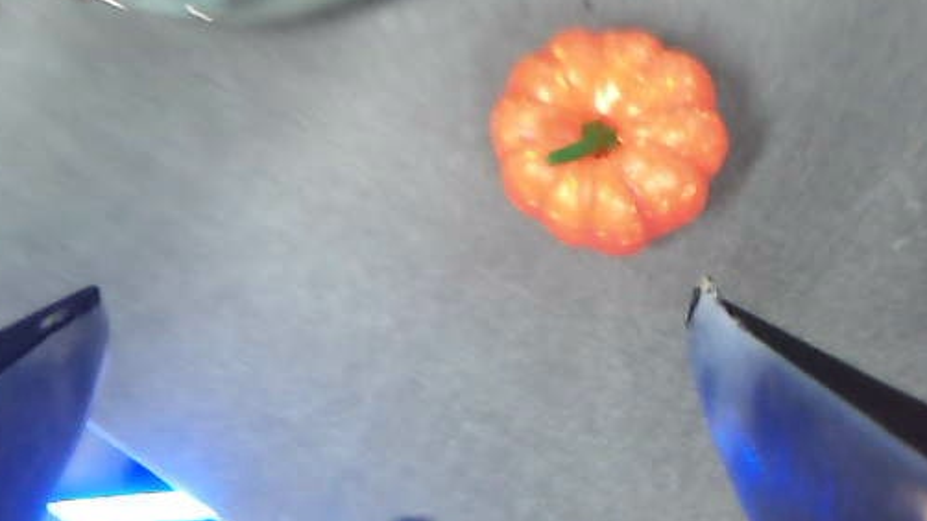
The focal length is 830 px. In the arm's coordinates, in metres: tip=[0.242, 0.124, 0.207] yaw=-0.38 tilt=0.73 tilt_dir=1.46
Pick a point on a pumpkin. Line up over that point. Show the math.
Pumpkin: at (610, 137)
Going straight down, the gripper lands at: (511, 380)
Gap right in the picture: about 0.041 m
Gap up in the picture: about 0.076 m
Picture right, in the arm's axes = (cos(yaw), sin(yaw)) = (cos(-0.38), sin(-0.38)) = (0.929, -0.371)
Picture up, in the arm's axes = (-sin(yaw), cos(yaw)) = (0.371, 0.929)
Move = gap right * picture right + gap up * picture up = 0.041 * (0.929, -0.371) + 0.076 * (0.371, 0.929) = (0.066, 0.055) m
New position = tip + move = (0.242, 0.124) + (0.066, 0.055) = (0.308, 0.179) m
Distance to move = sqrt(0.066^2 + 0.055^2) = 0.086 m
Lined up before the move (within 0.02 m)? 0.086 >= 0.02, so no
